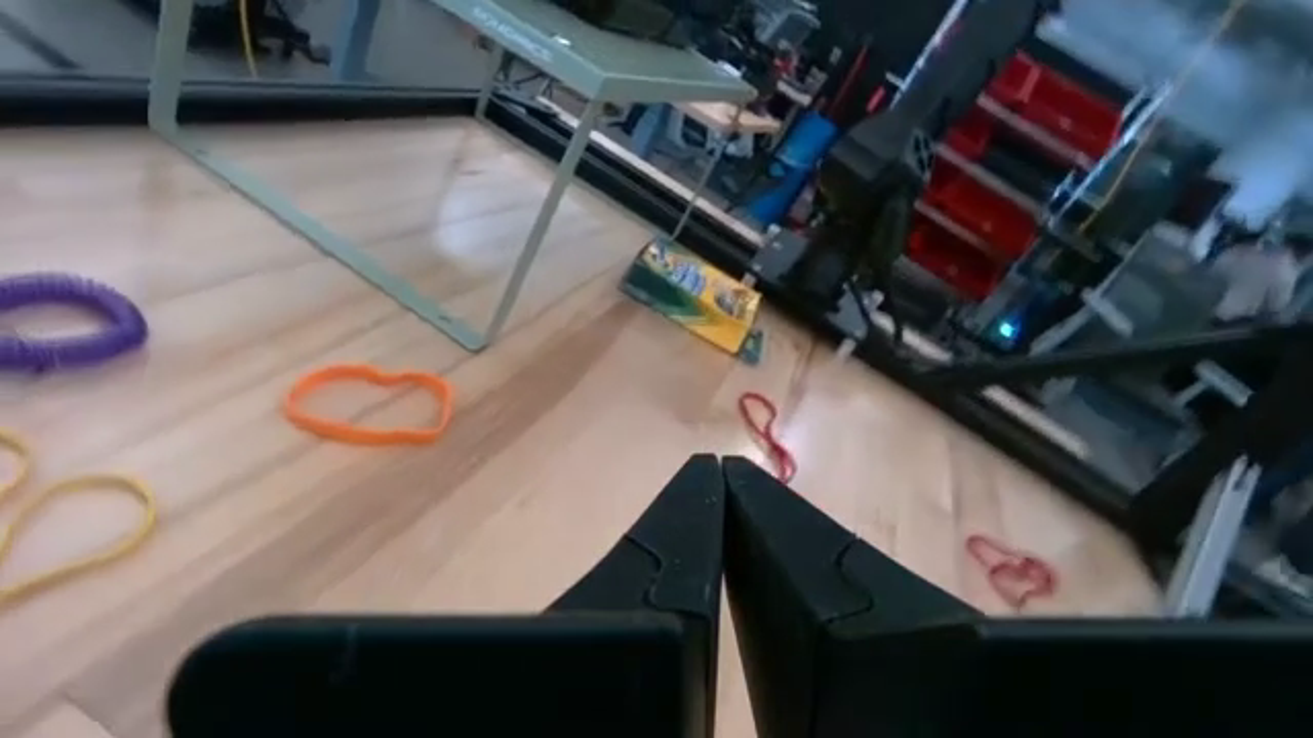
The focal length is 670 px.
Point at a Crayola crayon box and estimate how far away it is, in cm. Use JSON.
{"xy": [671, 283], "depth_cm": 48.4}
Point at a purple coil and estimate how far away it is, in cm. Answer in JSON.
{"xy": [37, 355], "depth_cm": 21.9}
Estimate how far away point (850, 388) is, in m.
0.55
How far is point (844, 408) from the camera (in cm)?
51.1
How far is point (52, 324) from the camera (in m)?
0.24
